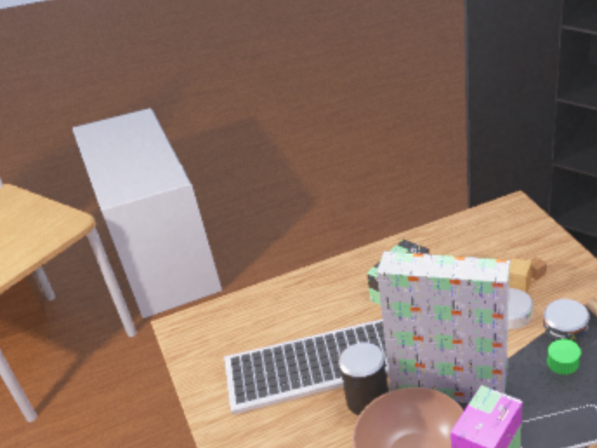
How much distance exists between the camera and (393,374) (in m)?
1.304

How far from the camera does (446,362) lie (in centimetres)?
124.9

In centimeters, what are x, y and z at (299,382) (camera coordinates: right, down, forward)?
(0.6, 28.0, 138.5)

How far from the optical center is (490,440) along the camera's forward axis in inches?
40.90

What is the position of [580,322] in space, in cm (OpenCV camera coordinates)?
(51.3, 18.4, 135.3)

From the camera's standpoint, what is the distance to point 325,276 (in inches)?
64.03

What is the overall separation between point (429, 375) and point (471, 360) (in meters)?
0.085

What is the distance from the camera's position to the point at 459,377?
1264 mm

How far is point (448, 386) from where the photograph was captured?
1285 mm

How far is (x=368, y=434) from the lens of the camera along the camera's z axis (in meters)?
1.252

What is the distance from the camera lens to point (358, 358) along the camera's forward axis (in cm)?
128.0

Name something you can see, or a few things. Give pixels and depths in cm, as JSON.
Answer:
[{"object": "bowl", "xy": [406, 436], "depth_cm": 126.3}, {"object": "can", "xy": [566, 320], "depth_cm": 136.2}, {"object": "box", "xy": [445, 322], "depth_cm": 119.5}]
